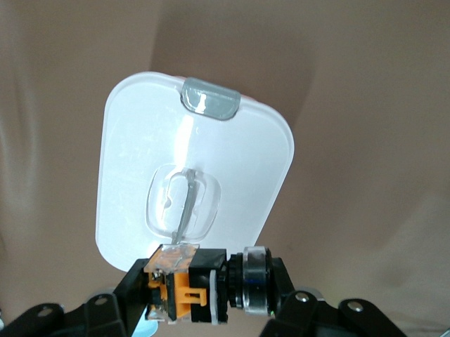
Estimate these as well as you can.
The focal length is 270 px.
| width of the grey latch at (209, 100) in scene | 1.5 inches. |
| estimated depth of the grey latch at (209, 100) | 12.0 inches. |
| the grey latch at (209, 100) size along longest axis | 2.6 inches. |
